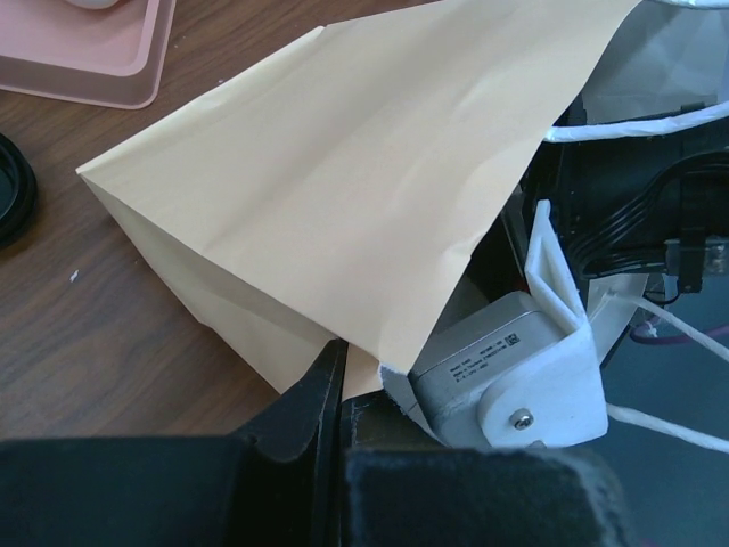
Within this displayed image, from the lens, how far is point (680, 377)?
19.87 inches

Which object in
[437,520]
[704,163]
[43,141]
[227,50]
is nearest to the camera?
[437,520]

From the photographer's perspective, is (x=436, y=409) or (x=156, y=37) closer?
(x=436, y=409)

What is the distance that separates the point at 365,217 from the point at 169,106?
30.4 centimetres

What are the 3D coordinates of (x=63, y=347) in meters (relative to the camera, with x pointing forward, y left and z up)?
(0.304, 0.214, -0.048)

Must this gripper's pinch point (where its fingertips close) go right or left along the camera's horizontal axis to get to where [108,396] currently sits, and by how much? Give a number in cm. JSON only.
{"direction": "left", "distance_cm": 17.6}

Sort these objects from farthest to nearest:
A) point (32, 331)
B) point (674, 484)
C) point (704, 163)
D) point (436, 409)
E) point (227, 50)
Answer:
point (674, 484)
point (227, 50)
point (32, 331)
point (704, 163)
point (436, 409)

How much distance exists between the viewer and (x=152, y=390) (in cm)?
31.9

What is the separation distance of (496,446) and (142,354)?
0.947ft

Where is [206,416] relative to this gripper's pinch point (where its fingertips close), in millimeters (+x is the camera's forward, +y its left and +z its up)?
(180, 115, -79)

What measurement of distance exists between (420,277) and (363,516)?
85 millimetres

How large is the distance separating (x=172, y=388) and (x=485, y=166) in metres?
0.288

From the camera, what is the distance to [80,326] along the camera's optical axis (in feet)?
1.018

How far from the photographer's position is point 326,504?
65mm

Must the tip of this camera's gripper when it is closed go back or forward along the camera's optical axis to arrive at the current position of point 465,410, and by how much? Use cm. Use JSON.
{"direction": "back", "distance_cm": 4.0}

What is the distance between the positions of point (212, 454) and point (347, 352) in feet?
0.308

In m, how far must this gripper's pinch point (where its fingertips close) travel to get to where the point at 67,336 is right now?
0.259

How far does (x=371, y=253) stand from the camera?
12.5cm

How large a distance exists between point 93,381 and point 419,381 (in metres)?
0.284

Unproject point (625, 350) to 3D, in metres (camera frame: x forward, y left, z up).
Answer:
(0.483, -0.279, -0.080)

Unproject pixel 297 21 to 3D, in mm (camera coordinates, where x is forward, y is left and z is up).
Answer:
(421, 71, 245)

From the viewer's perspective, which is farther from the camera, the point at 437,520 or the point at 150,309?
the point at 150,309

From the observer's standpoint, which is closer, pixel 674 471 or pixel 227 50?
pixel 227 50

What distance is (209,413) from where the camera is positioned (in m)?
0.329

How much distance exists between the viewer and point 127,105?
1.142 ft

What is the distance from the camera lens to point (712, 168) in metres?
0.130

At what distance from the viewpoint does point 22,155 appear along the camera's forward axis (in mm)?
293
